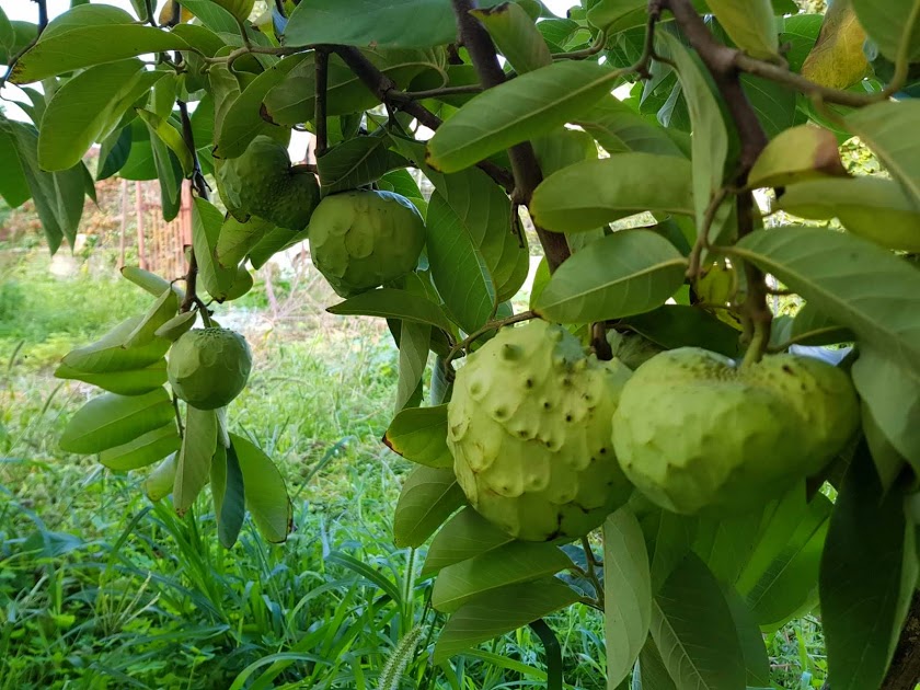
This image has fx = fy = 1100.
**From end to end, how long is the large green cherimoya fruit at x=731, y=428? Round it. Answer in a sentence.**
At full length, the large green cherimoya fruit at x=731, y=428 measures close to 12 centimetres.

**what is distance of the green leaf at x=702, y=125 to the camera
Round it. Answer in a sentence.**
Looking through the camera, the green leaf at x=702, y=125 is about 52 centimetres away.

